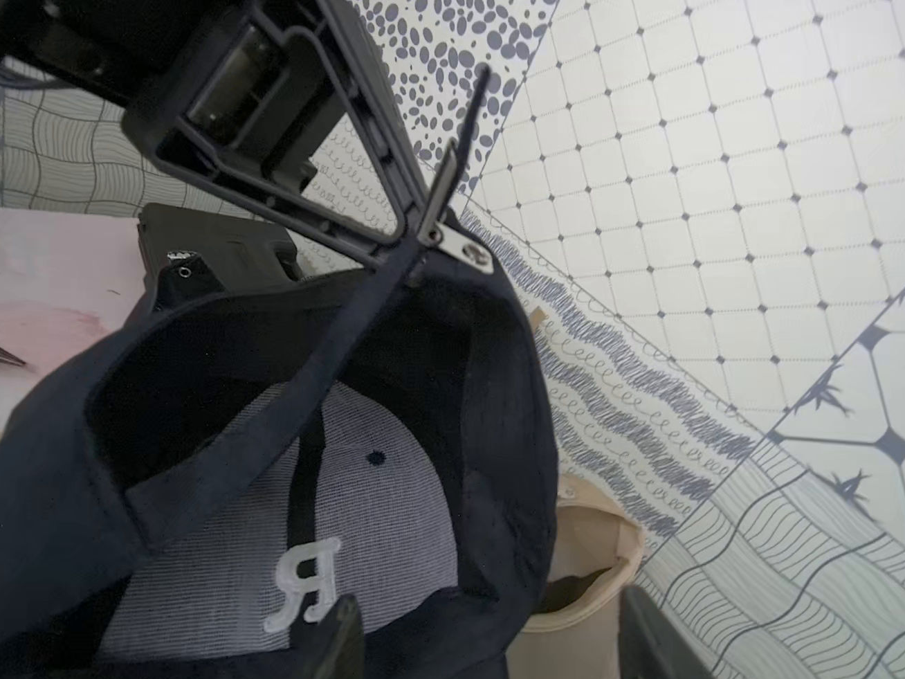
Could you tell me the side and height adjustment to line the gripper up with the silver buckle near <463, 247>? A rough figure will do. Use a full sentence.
Depth aside, aligning with the silver buckle near <463, 247> needs a move of 1 cm left and 6 cm up.
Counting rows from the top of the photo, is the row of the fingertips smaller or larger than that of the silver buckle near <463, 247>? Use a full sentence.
The row number is larger for the fingertips.
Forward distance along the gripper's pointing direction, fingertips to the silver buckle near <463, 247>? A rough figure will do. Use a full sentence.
In the pointing direction, the distance still to close between the jaws and the silver buckle near <463, 247> is 5 cm.
